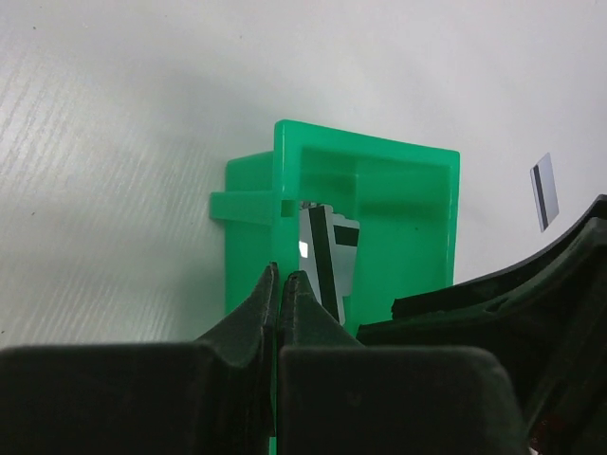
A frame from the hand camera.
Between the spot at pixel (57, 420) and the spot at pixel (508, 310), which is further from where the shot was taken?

the spot at pixel (508, 310)

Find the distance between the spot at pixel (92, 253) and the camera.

approx. 179 mm

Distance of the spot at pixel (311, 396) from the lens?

approx. 31 mm

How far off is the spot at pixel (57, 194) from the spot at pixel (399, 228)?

approx. 191 mm

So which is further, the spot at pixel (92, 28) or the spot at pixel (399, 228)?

the spot at pixel (399, 228)

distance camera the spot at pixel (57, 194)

approx. 169 mm

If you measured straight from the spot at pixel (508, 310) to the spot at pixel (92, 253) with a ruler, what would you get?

approx. 182 mm

